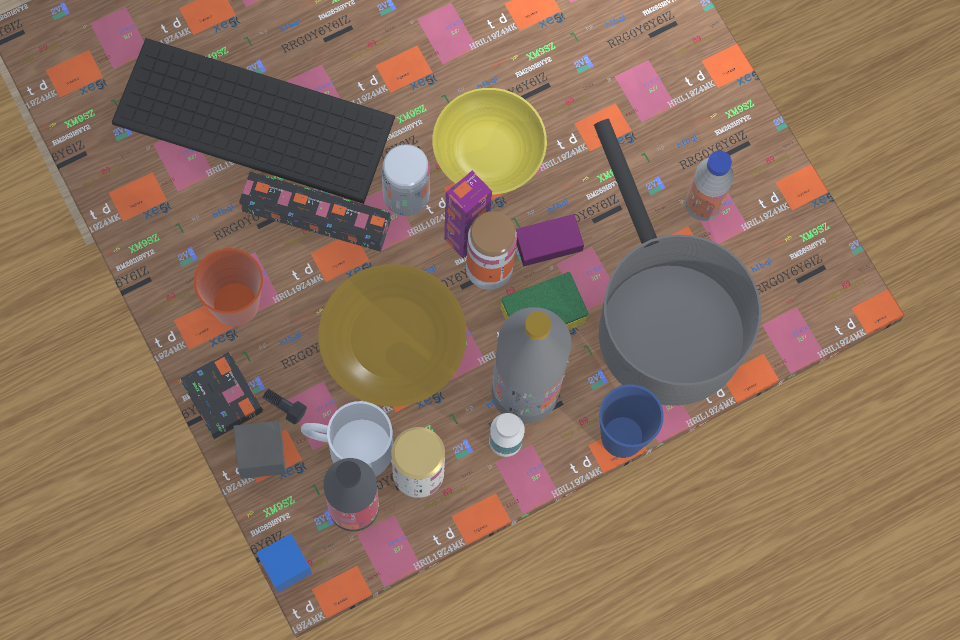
From the viewpoint of this photo, the cup located at (629, 420) is 263 centimeters away.
Between the box located at (315, 211) and the cup located at (629, 420), the distance is 50 centimeters.
The bottle located at (506, 434) sits 253 centimeters from the camera.
Along the camera's viewing axis, pixel (355, 20) is 278 centimeters out.
In camera coordinates, the bolt located at (286, 406) has a depth of 260 centimeters.
The box located at (315, 211) is at a depth of 266 centimeters.
From the lens, pixel (878, 402) is about 363 centimeters away.
